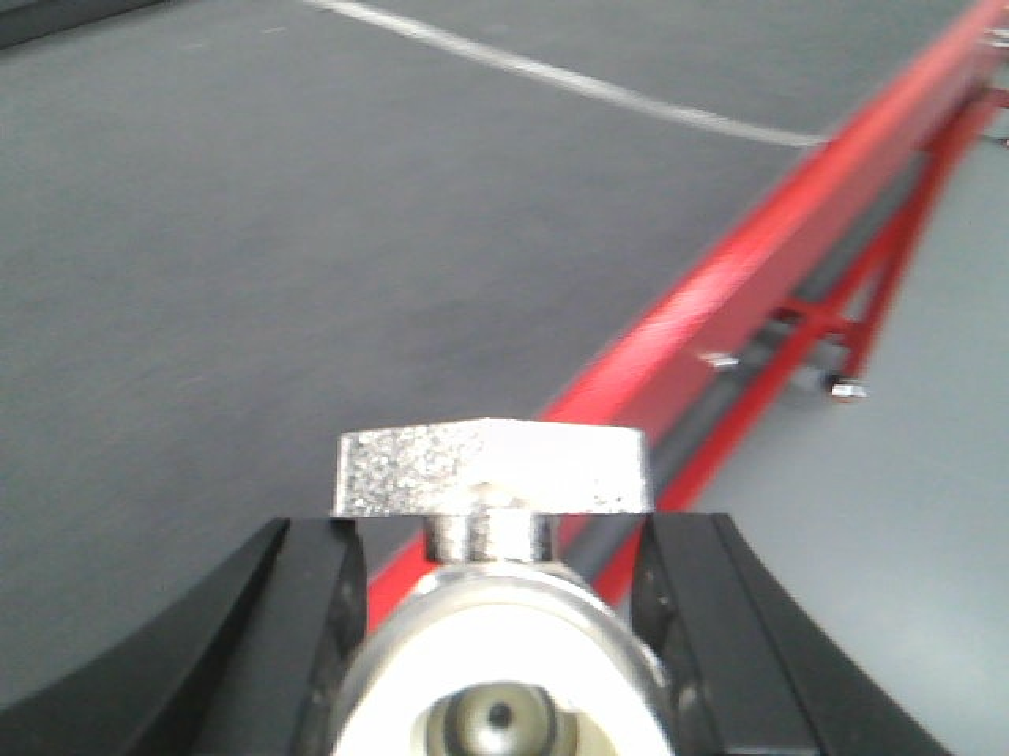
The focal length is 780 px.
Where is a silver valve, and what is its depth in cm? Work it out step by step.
Location: (491, 471)
Edge pixels: (334, 493), (646, 488)
Size in the image = √((646 - 334)² + (493 - 488)²) = 312 px
Physical size ≈ 4.6 cm
Distance = focal length · physical size / size in the image = 780 · 4.6 / 312 = 11.5 cm
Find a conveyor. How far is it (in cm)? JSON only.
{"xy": [237, 252], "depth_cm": 59.6}
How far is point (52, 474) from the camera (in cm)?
42.8
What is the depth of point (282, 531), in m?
0.11
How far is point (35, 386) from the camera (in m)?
0.49
